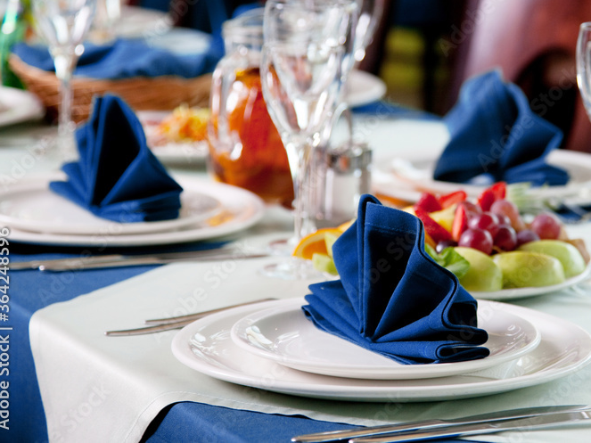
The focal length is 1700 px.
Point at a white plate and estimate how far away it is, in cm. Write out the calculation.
Pixel: (279, 377)
Endpoints: (172, 352), (586, 363)
Apparent size = √((586 - 172)² + (363 - 352)²) = 414 px
Real size ≈ 26.7 cm
Depth = focal length × real size / apparent size = 1700 × 26.7 / 414 = 109.6 cm
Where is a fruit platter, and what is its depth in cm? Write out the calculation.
Pixel: (483, 244)
Endpoints: (307, 236), (587, 255)
Apparent size = √((587 - 307)² + (255 - 236)²) = 281 px
Real size ≈ 21.5 cm
Depth = focal length × real size / apparent size = 1700 × 21.5 / 281 = 130.1 cm
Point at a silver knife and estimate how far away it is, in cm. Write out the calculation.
Pixel: (131, 260)
Endpoints: (8, 266), (266, 253)
Apparent size = √((266 - 8)² + (266 - 253)²) = 258 px
Real size ≈ 20.5 cm
Depth = focal length × real size / apparent size = 1700 × 20.5 / 258 = 135.1 cm
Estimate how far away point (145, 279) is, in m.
1.309
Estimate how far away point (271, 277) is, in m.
1.322
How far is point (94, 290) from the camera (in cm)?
127.5
